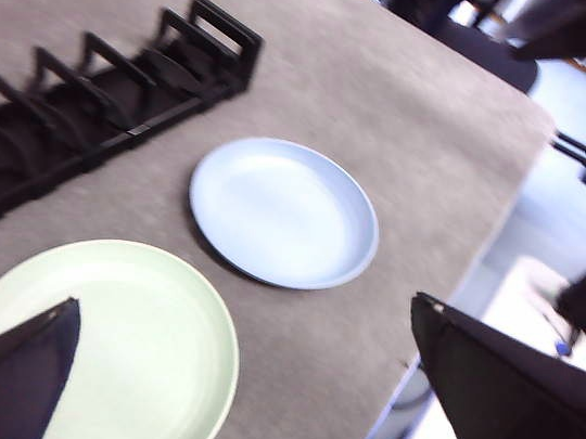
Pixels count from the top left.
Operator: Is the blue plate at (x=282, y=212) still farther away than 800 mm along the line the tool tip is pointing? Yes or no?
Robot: No
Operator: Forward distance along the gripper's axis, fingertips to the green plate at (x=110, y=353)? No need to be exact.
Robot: The approach depth from the fingertips to the green plate at (x=110, y=353) is about 22 cm.
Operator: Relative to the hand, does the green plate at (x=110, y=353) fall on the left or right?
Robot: With the gripper as reference, the green plate at (x=110, y=353) sits to the left.
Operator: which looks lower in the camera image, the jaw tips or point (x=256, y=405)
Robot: Point (x=256, y=405) is lower in the camera image.
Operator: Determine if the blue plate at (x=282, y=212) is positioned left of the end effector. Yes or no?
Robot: No
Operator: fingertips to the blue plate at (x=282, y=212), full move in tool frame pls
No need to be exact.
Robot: Measured from the fingertips in the gripper's frame, the blue plate at (x=282, y=212) lies 4 cm right, 12 cm down and 39 cm forward.
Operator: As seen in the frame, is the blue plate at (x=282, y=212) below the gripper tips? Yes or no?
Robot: No.
